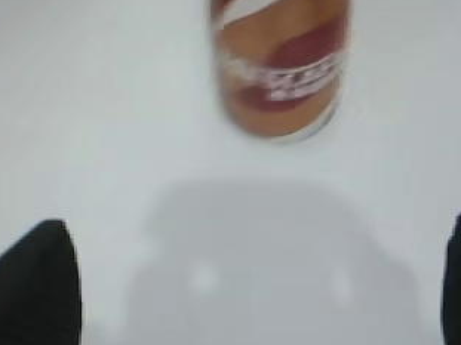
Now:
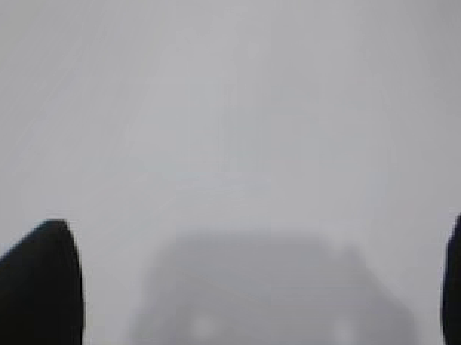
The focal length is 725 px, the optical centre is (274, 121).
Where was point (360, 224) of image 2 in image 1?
out of view
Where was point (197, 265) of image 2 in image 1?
out of view
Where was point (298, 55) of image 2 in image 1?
out of view
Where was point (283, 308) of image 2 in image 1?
out of view
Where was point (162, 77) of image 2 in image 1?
out of view
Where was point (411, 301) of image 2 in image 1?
out of view
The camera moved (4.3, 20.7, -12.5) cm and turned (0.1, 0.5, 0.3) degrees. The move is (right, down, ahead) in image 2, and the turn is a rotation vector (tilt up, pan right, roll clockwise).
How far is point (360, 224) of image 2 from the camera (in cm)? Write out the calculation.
Same point in image 1: out of view, so can't triangulate
Estimated depth ≈ 30.8 cm
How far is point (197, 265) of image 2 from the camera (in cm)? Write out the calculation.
Same point in image 1: out of view, so can't triangulate
Estimated depth ≈ 29.9 cm
